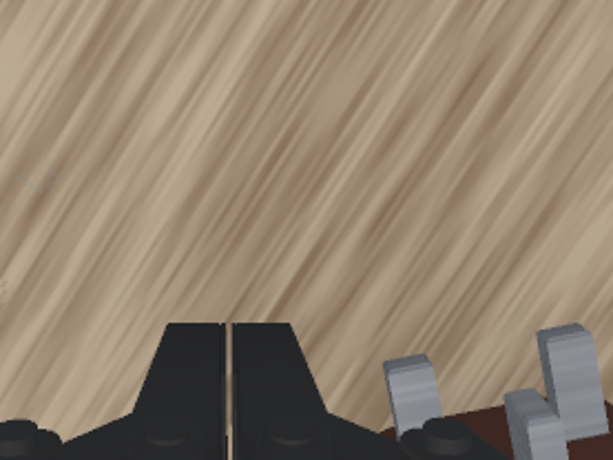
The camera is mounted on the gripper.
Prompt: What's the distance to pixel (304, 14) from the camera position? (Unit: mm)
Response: 118 millimetres

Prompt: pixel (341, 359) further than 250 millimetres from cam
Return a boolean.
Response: false

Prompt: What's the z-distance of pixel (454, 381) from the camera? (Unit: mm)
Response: 135 millimetres

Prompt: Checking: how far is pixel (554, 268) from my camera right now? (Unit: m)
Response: 0.132 metres

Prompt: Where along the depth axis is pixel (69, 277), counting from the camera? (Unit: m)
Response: 0.125 metres

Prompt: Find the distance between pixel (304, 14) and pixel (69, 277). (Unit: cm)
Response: 5.4 centimetres

